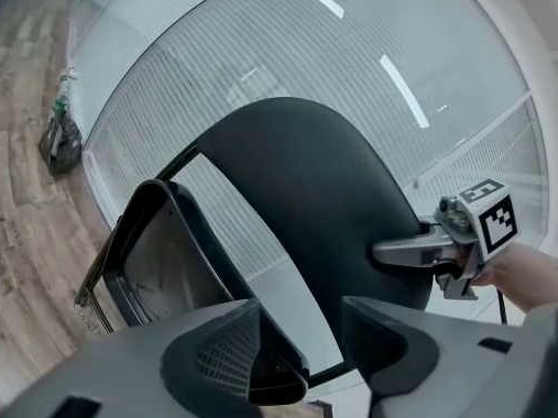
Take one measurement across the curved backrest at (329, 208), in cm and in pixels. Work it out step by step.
Actual size: about 17.8 cm
Edge pixels: (282, 243), (385, 168)
Size in pixels = sqrt((385 - 282)^2 + (243 - 168)^2) = 127 px
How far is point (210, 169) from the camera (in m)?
0.51
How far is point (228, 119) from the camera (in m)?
0.22
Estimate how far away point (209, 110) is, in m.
0.46
